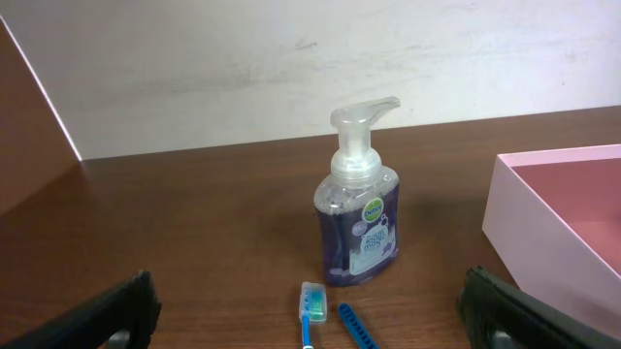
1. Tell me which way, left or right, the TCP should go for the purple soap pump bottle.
Right for the purple soap pump bottle.
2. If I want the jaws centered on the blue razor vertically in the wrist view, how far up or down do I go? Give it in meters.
0.15 metres down relative to the gripper axis.
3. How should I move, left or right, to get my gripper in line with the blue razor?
Right, as far as I can tell.
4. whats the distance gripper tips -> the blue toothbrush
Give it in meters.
It measures 0.19 metres.
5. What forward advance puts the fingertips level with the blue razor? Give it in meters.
I'd say 0.11 metres.
